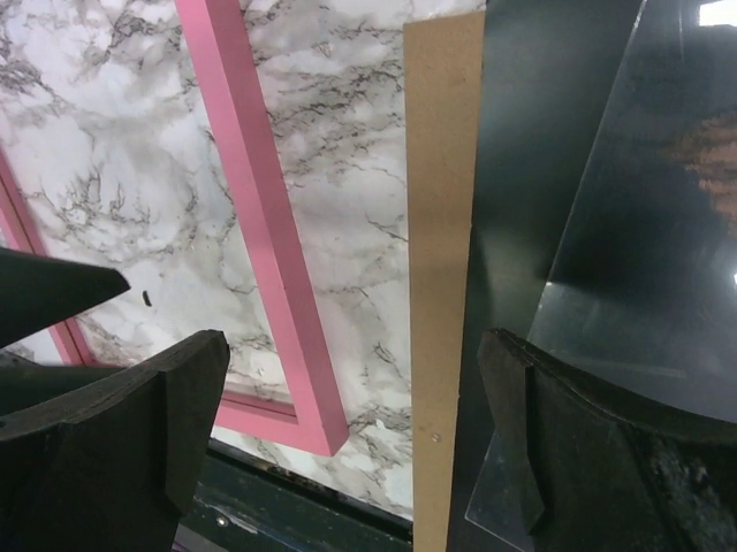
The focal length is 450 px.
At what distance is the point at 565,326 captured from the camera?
17.8 cm

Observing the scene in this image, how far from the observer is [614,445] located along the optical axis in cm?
6.9

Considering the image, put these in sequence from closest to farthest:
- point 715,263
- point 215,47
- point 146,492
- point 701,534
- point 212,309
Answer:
point 701,534
point 146,492
point 715,263
point 215,47
point 212,309

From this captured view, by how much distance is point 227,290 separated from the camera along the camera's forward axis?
0.296m

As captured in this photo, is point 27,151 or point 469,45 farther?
point 27,151

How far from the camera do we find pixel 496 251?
0.182 m

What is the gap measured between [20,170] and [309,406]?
0.341 metres

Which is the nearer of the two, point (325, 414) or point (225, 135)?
point (225, 135)

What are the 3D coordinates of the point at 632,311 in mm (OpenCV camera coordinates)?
(95, 12, 163)

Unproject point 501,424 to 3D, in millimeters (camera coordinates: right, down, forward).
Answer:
(37, 42, 129)

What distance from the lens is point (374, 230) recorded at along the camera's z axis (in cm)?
21.8

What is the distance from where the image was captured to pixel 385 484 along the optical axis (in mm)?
287

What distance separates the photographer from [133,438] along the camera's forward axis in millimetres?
90

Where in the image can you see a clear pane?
(622, 288)

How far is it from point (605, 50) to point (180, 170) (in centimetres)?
23.5

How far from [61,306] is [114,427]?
0.177 metres

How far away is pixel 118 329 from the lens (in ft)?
1.322

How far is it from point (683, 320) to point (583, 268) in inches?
1.45
